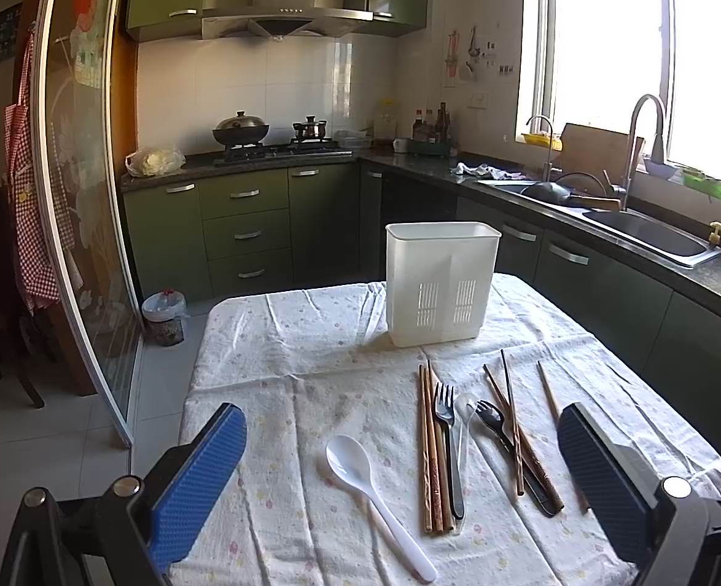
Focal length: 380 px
<question>How far does the white plastic utensil holder lie from the point of view of this shot? Use a full sentence. Don't guess: give 'skip' if it isn't shown.</question>
<answer>The distance between the lens and the white plastic utensil holder is 18.6 inches.</answer>
<question>Give the pixel coordinates of the white spoon. Don't guess: give 'skip' if it isn't shown.</question>
<answer><377, 500></answer>
